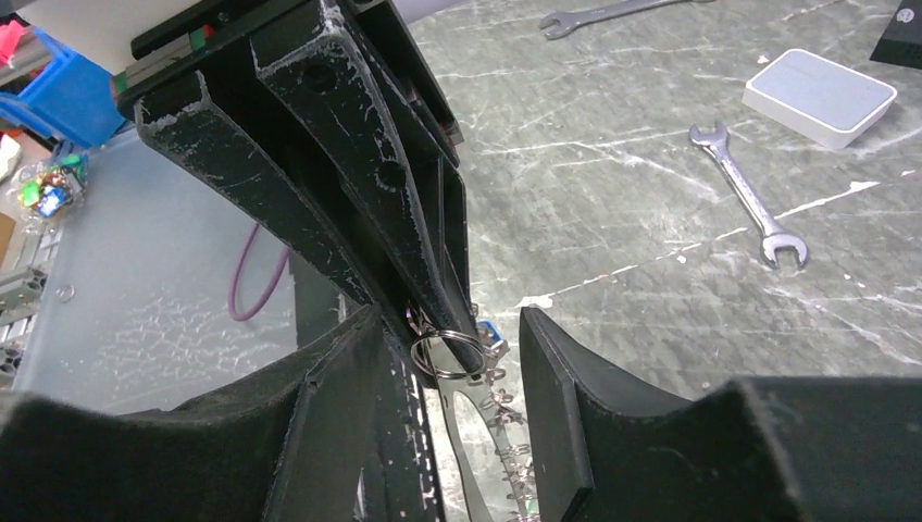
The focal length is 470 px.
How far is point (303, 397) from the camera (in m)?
0.08
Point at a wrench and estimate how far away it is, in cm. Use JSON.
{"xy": [779, 239], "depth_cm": 39.6}
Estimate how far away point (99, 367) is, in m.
0.54
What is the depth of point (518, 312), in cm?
43.4
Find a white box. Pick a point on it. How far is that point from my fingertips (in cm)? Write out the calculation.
Where the fingertips would meet: pixel (451, 318), depth ≈ 14.9 cm
White box: pixel (818, 97), depth ≈ 43.4 cm
Ahead = object depth - fingertip depth = 43.4 - 14.9 = 28.5 cm
Right of the fingertips ≈ 33.0 cm
Down from the fingertips ≈ -16.9 cm
Straight-line distance = √(ahead² + right² + down²) = √(28.5² + 33.0² + (-16.9)²) = 46.8 cm
